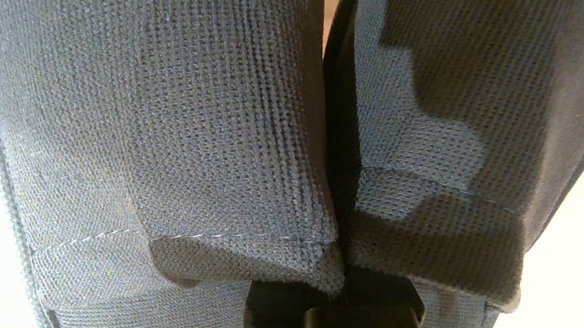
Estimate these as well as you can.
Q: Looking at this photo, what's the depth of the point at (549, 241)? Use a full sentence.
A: The camera is separated from the point at (549, 241) by 24.9 cm.
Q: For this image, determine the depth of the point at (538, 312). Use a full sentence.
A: By my estimate, the point at (538, 312) is 26.9 cm from the camera.
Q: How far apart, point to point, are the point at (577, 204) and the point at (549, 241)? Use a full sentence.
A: A string stretched from the point at (577, 204) to the point at (549, 241) would measure 3.6 cm.
